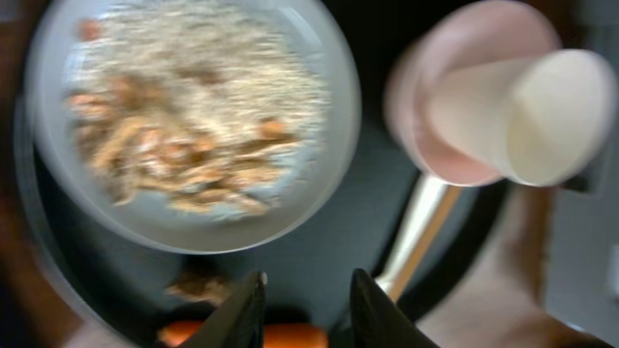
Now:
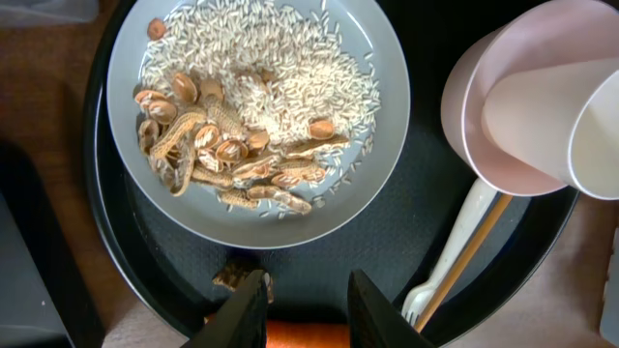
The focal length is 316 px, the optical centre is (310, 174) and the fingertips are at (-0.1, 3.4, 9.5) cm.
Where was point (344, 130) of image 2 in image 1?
[297, 130]
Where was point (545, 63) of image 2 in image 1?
[479, 60]
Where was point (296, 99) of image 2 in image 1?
[245, 99]
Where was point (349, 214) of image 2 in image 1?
[306, 212]
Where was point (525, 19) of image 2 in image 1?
[458, 19]
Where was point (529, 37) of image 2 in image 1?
[463, 36]
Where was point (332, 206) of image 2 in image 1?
[289, 205]
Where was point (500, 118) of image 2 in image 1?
[444, 112]
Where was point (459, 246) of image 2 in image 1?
[412, 237]
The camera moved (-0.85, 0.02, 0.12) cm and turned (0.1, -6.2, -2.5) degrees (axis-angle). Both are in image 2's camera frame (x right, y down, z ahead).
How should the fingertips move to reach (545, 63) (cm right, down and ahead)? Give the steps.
Same point in image 1: (479, 60)
Lens distortion: small
Corrected for the turn = (479, 60) rotated by (-0.1, 6.2, 2.5) degrees = (531, 62)
Disparity in x = 531 - 545 = -14 px
Pixels from centre = 531 - 310 = 221 px
Depth = (focal length · move right - pixels from centre · move ahead) / disparity = (316 · (-0.85) - 221 · 0.12) / (-14) = (-268.6 - 26.52) / (-14) = -295.12 / (-14) = 21.1 cm
Right of the camera ≈ 16.0 cm
Down from the camera ≈ -7.5 cm
Offset = (right, down, depth) - fingertips = (16.0, -7.5, 21.1) - (-0.1, 3.4, 9.5) = (16.1, -10.9, 11.6) cm
Between the fingers? no
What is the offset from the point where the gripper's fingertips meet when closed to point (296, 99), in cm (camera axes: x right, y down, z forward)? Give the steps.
Same point in image 1: (245, 99)
Lens distortion: small
Corrected for the turn = (245, 99) rotated by (-0.1, 6.2, 2.5) degrees = (283, 99)
Disparity in x = 283 - 296 = -13 px
Pixels from centre = 283 - 310 = -27 px
Depth = (focal length · move right - pixels from centre · move ahead) / disparity = (316 · (-0.85) - (-27) · 0.12) / (-13) = (-268.6 - (-3.24)) / (-13) = -265.36 / (-13) = 20.4 cm
Right of the camera = (x - centre x) · depth / focal length = (296 - 310) · 20.4 / 316 = -0.9 cm
Down from the camera = (y - centre y) · depth / focal length = (99 - 174) · 20.4 / 316 = -4.8 cm
Offset = (right, down, depth) - fingertips = (-0.9, -4.8, 20.4) - (-0.1, 3.4, 9.5) = (-0.8, -8.2, 10.9) cm
Between the fingers? no
